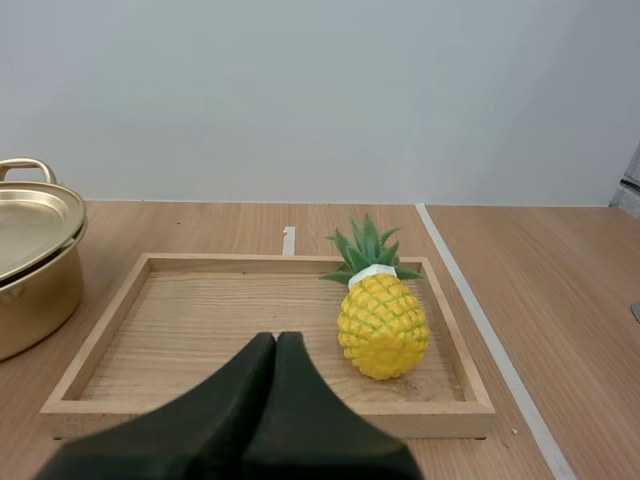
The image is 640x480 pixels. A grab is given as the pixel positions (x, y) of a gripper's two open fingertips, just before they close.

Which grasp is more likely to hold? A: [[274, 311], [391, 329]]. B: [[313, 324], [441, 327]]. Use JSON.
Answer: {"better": "B", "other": "finger_hits_object"}

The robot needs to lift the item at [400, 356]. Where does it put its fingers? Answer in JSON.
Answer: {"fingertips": [[322, 318], [443, 341]]}

